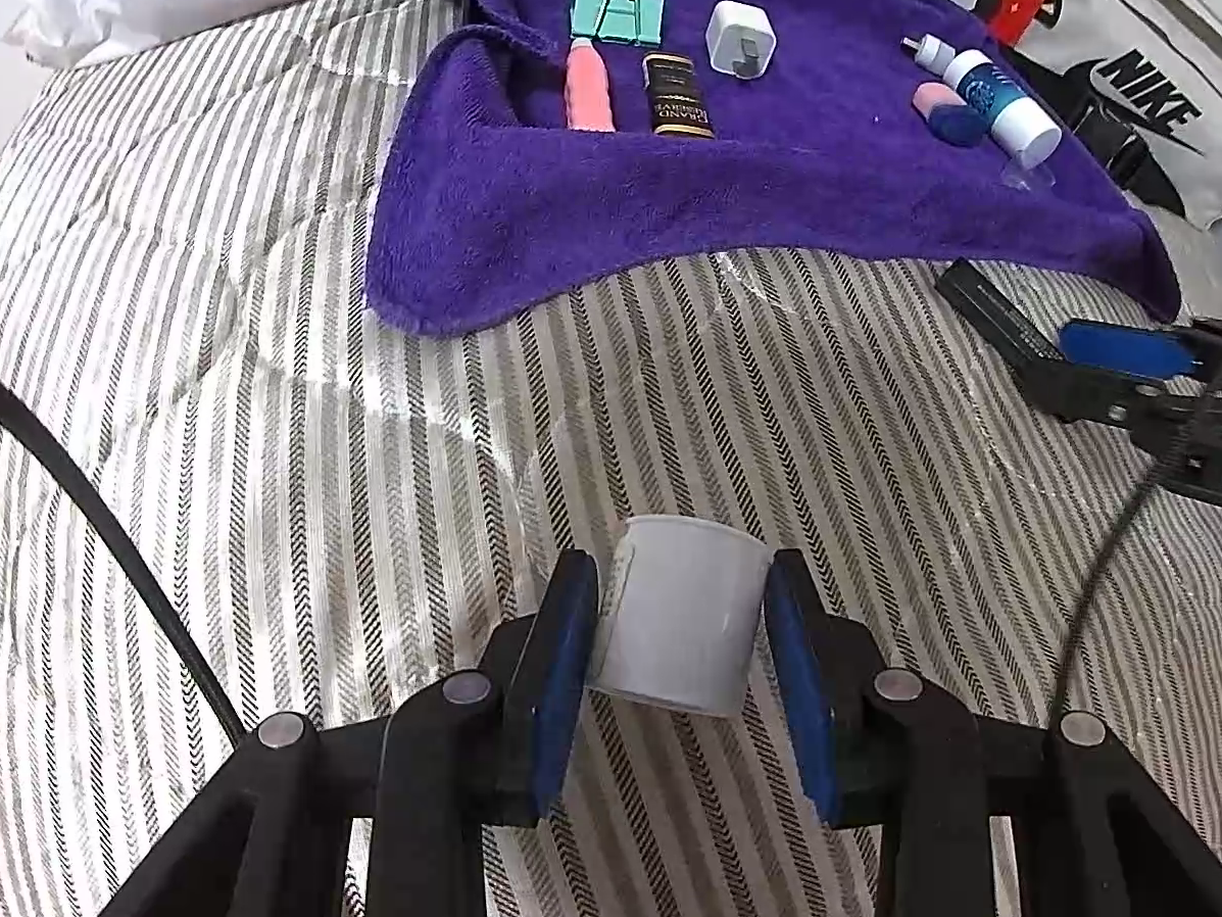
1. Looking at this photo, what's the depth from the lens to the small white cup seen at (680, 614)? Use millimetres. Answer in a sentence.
From the viewpoint of this photo, the small white cup seen at (680, 614) is 99 millimetres away.
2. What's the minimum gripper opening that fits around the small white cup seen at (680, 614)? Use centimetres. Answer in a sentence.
From the image, the width of the small white cup seen at (680, 614) is estimated at 2.6 centimetres.
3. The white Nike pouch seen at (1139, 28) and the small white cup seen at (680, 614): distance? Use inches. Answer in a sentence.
The Euclidean distance from the white Nike pouch seen at (1139, 28) to the small white cup seen at (680, 614) measures 21.5 inches.
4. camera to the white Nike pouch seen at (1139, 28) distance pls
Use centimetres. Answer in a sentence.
The distance from the camera to the white Nike pouch seen at (1139, 28) is 32.6 centimetres.
